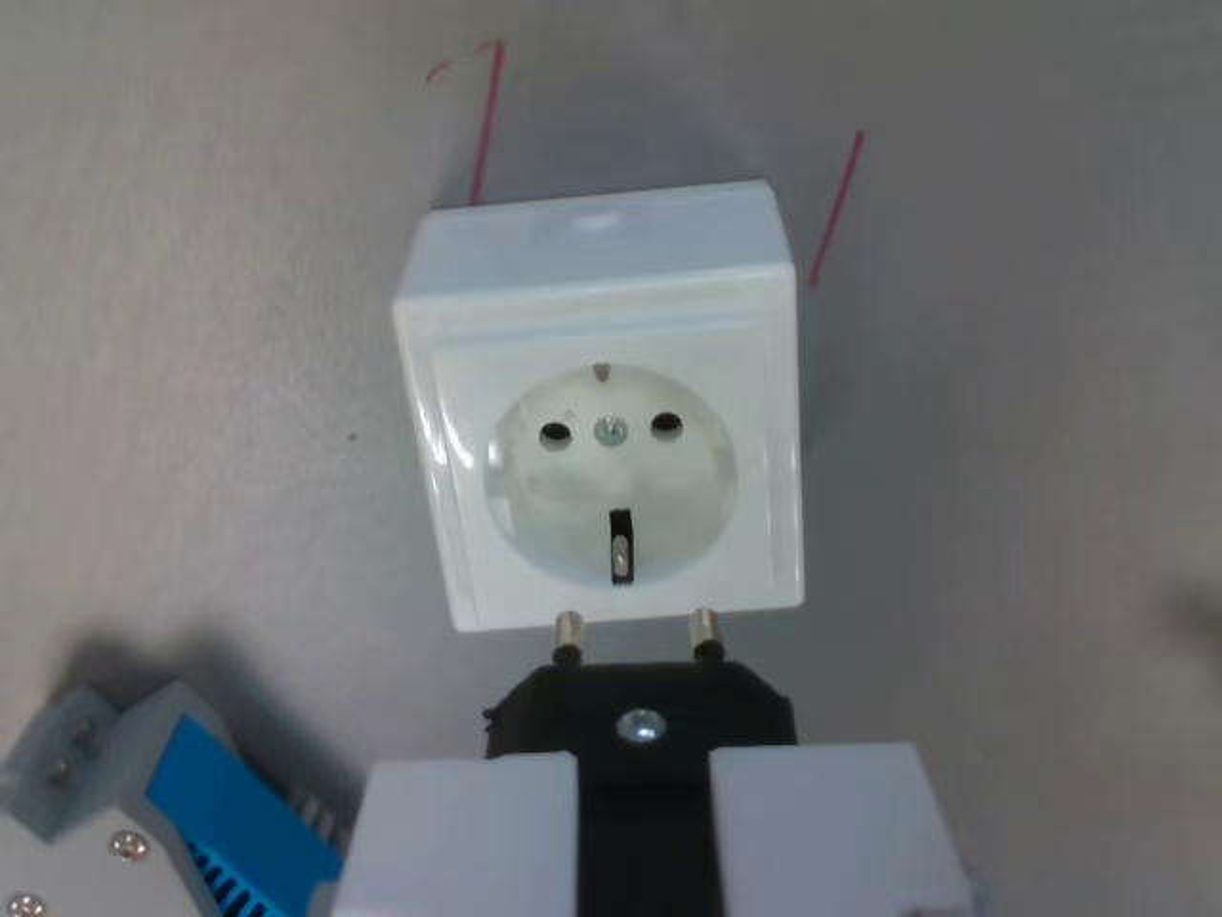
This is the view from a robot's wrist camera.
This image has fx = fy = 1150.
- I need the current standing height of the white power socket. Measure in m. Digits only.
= 0.052
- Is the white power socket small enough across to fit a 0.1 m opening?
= Yes
